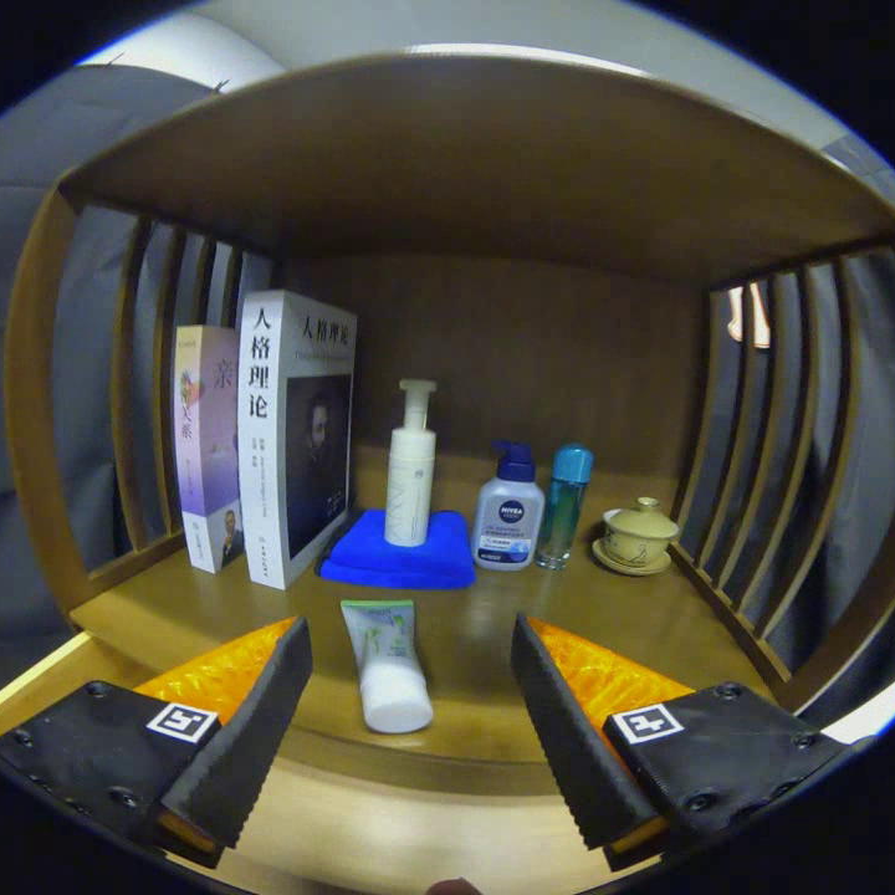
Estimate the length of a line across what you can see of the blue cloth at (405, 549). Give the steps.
Physical span ~ 12.1 cm
Opposite edges: (334, 548), (469, 550)
Span in pixels = sqrt((469 - 334)**2 + (550 - 548)**2) = 135 px
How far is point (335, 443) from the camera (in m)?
0.40
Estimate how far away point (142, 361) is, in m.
0.65
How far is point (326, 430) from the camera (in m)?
0.37
